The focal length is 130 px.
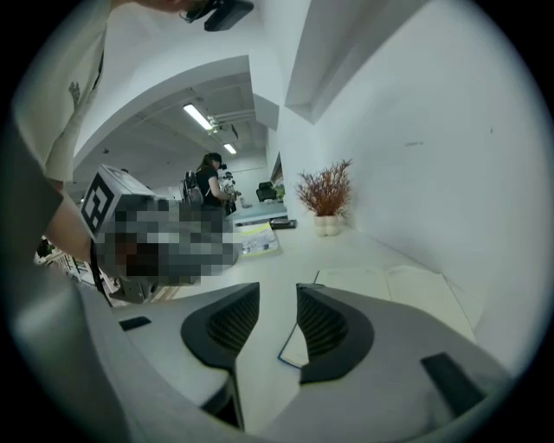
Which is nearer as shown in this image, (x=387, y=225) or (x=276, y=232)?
(x=387, y=225)

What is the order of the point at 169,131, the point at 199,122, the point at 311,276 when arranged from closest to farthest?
the point at 311,276, the point at 199,122, the point at 169,131

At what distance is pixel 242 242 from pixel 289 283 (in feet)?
0.916

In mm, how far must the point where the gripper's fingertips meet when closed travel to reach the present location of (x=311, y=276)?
209

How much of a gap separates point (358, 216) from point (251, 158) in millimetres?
5294

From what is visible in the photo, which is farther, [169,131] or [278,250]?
[169,131]

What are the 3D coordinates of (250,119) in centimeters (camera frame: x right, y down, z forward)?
(-64.5, -235.2, 258.2)

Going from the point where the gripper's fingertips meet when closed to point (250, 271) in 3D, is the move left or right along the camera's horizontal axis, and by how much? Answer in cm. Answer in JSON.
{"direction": "left", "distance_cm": 6.8}

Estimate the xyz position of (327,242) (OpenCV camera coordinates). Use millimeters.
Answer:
(169, 76, 430)

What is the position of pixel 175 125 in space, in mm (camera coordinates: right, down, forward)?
(-2629, -2447, 2385)

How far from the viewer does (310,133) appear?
68.7cm

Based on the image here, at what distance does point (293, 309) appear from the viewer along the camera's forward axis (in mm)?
203

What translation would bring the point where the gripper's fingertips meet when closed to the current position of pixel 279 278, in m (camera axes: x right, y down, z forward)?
(0.009, 0.083, 0.189)

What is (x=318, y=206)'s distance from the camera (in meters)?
0.460

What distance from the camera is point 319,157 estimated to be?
707 millimetres

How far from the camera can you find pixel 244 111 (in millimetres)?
2256

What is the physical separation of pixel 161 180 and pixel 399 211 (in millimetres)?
6575

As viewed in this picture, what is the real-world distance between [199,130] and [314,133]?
3.971 meters

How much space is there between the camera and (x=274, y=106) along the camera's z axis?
2.183ft

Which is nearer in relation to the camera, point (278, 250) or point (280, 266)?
point (280, 266)

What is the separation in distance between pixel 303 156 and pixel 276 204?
1003mm

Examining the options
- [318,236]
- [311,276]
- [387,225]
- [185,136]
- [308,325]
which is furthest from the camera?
[185,136]

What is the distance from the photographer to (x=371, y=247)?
341 mm

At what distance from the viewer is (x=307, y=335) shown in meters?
0.088

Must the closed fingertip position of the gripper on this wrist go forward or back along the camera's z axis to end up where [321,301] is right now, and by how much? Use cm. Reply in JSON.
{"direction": "back", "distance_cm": 3.1}

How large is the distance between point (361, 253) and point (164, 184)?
6404mm

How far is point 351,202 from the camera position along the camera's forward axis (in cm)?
49.6
